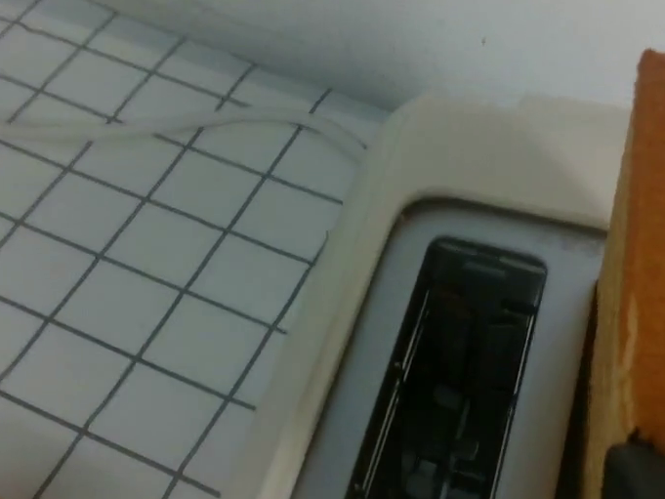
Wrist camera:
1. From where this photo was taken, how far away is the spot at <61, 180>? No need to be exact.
18 in
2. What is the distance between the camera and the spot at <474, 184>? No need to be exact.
8 in
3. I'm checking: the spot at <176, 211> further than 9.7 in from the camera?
yes
